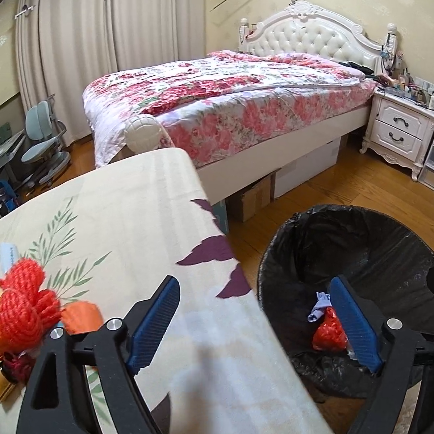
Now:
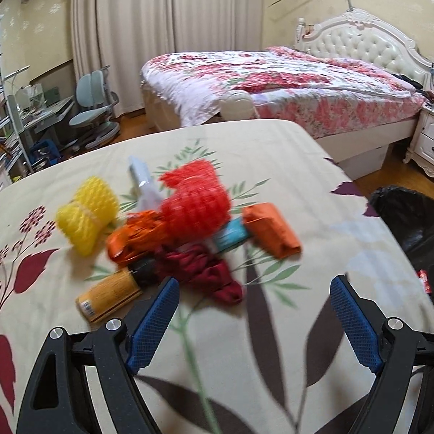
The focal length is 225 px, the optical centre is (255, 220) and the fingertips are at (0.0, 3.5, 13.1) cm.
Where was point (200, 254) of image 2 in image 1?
[25, 365]
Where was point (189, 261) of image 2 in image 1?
[19, 371]
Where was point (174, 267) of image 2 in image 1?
[16, 373]
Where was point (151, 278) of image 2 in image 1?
[13, 377]
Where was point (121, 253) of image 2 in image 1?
out of view
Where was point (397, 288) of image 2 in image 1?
[252, 413]
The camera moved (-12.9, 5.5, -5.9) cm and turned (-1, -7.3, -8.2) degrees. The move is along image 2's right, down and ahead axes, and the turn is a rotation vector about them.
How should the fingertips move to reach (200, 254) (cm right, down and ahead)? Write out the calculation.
Match in image 1: (25, 365)
Lens distortion: too large to triangulate
Depth by eye ≈ 14.5 cm
Right of the camera ≈ -3.7 cm
Down from the camera ≈ 2.2 cm
Offset = (right, down, depth) - fingertips = (-3.7, 2.2, 14.5) - (0.0, 3.5, 13.1) = (-3.7, -1.3, 1.4) cm
Between the fingers? no
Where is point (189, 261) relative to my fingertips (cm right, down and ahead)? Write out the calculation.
Match in image 1: (19, 371)
Lens distortion: too large to triangulate
Depth by eye ≈ 13.8 cm
Right of the camera ≈ -4.3 cm
Down from the camera ≈ 2.6 cm
Offset = (right, down, depth) - fingertips = (-4.3, 2.6, 13.8) - (0.0, 3.5, 13.1) = (-4.3, -0.9, 0.7) cm
Between the fingers? maybe
